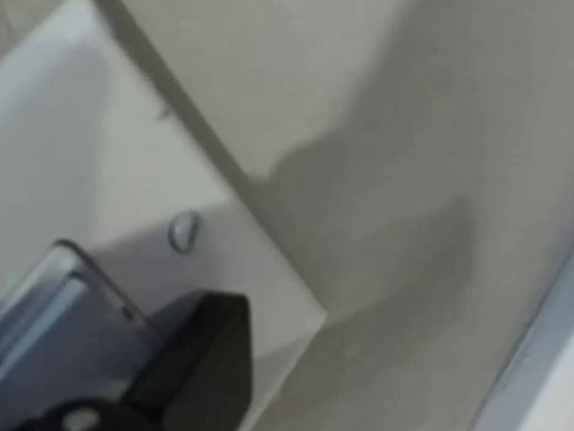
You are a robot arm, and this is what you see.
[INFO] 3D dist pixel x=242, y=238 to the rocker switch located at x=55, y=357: 4.0 centimetres.
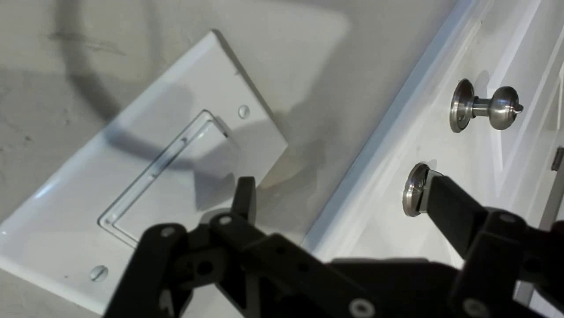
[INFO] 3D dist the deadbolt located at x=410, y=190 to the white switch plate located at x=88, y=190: 31.0 centimetres.
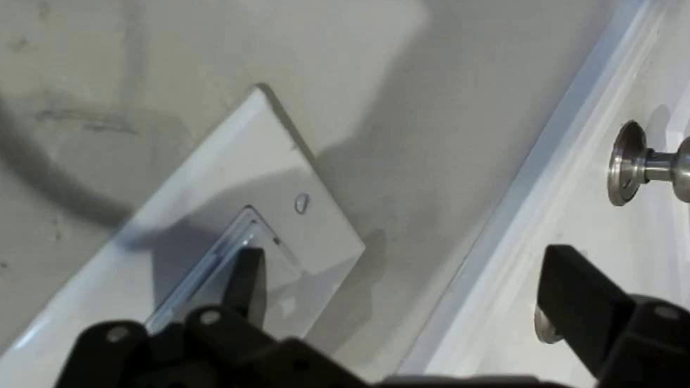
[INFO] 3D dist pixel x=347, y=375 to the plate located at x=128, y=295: 7.5 centimetres.
